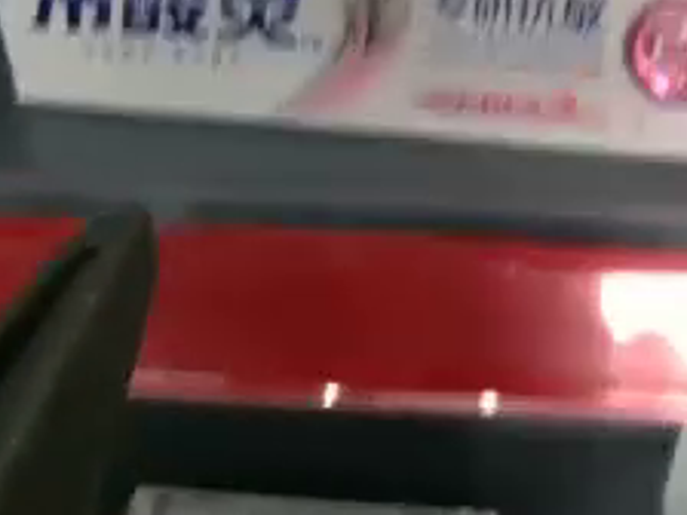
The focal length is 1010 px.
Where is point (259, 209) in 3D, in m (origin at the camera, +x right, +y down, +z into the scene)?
(-0.019, -0.011, 0.240)

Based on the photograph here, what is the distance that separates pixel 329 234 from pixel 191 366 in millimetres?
49

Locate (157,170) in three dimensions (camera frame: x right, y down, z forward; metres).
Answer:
(-0.044, -0.021, 0.249)

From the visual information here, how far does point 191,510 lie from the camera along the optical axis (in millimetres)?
657

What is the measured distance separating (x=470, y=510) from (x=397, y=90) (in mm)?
456

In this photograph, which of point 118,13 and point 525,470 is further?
point 525,470

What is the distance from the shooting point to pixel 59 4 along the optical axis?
0.249 m

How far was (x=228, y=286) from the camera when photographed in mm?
245

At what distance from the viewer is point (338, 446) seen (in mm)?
721

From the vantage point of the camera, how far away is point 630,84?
0.233m

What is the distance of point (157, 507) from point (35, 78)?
1.478 feet

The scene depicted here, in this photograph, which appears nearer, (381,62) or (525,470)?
(381,62)

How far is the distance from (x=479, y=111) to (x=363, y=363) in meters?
0.068

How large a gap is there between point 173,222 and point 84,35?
0.052m

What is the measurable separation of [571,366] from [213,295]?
0.291 feet

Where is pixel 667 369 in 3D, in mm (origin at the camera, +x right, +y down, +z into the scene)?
(79, 28, 239)

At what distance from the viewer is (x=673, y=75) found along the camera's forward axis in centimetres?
23.0

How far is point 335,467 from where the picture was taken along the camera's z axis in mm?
709

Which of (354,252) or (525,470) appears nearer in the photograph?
(354,252)

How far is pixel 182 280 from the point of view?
0.246 meters

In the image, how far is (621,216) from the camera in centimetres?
22.8
